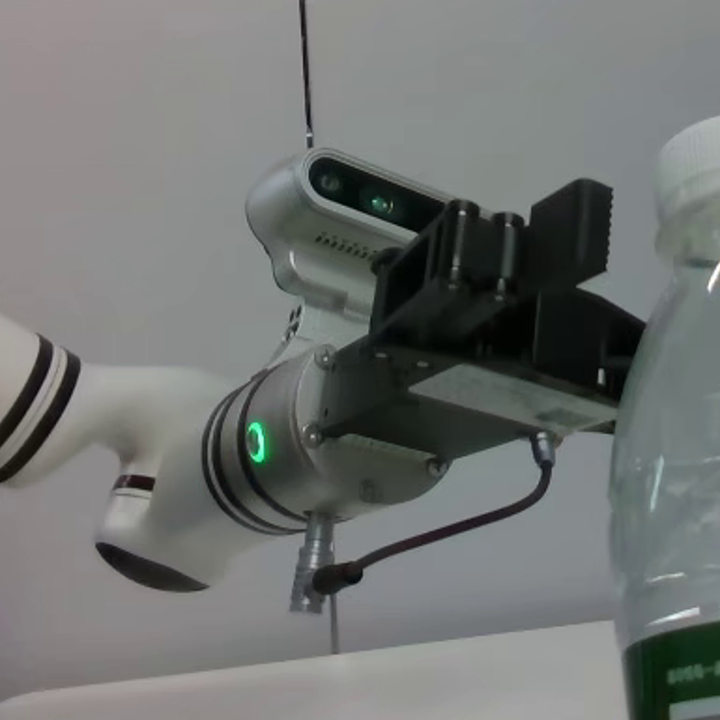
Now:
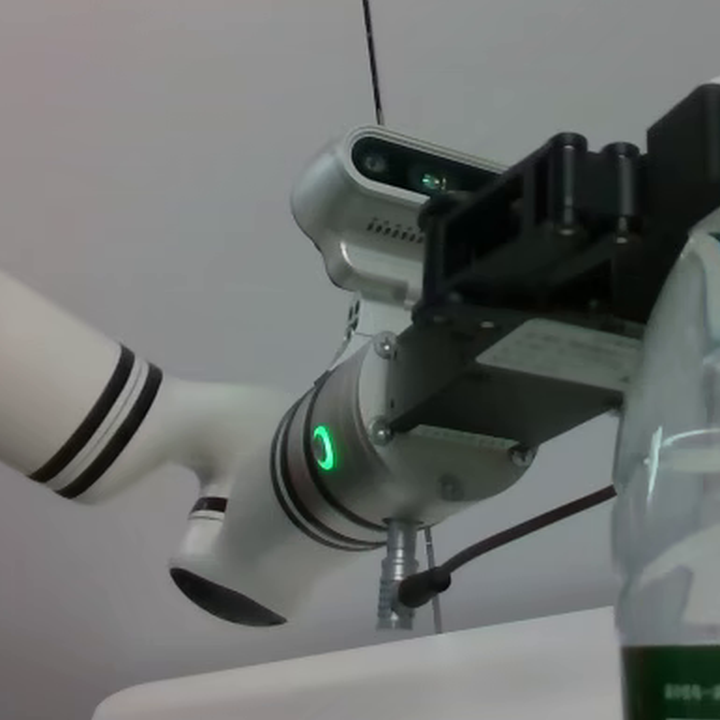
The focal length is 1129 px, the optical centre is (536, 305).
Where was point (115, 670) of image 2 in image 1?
[9, 662]
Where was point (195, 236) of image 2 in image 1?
[120, 236]
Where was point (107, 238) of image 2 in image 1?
[31, 232]
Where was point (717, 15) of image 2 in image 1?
[643, 60]
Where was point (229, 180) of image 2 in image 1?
[158, 183]
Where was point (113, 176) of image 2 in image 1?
[41, 171]
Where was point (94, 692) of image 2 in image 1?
out of view
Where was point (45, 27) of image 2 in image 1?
out of view
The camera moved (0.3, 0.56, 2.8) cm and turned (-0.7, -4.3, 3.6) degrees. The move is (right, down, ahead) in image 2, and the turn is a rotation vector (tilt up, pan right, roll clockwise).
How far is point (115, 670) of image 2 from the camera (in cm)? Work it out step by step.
In image 1: (9, 662)
Lens distortion: too large to triangulate
Depth ≈ 74.2 cm
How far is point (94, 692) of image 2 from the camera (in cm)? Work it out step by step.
In image 1: out of view, so can't triangulate
Depth ≈ 74.0 cm
